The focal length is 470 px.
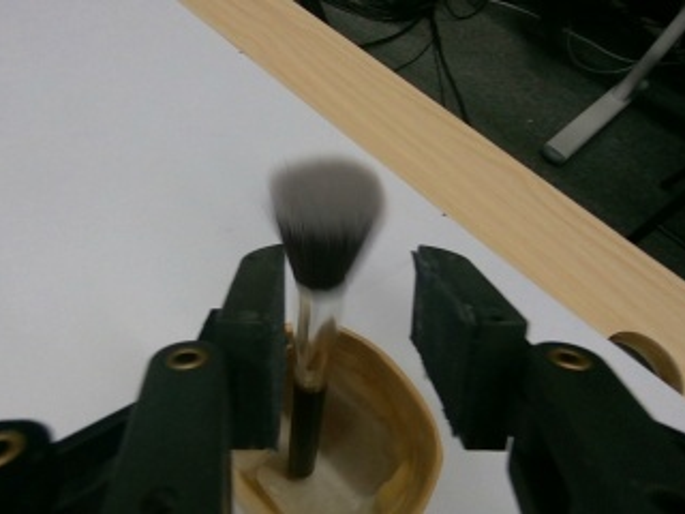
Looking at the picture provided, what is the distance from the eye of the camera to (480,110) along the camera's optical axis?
133.0cm

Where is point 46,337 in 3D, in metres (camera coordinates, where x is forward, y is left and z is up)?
(0.217, 0.145, -0.039)

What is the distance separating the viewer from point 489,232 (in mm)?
314

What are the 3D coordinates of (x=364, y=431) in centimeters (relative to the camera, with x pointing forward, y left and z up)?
(19.8, -0.9, -7.4)

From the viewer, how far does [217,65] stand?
0.33 meters

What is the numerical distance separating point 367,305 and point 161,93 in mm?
203

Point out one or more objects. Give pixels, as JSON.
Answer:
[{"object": "makeup brush", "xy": [320, 279]}]

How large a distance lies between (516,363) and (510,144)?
51.60 inches

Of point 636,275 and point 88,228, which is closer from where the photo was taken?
point 88,228

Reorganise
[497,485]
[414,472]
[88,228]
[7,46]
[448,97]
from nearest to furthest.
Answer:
1. [414,472]
2. [497,485]
3. [88,228]
4. [7,46]
5. [448,97]

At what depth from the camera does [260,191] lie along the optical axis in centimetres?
28.2

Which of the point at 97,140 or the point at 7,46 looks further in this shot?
the point at 7,46

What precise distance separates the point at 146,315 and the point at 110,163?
0.11 meters

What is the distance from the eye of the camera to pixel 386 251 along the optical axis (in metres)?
0.28

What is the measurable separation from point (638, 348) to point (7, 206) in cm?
38.5

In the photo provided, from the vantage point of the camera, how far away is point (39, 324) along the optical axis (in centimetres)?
21.9

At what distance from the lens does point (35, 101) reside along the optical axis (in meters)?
0.29

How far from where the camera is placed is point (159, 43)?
335 millimetres
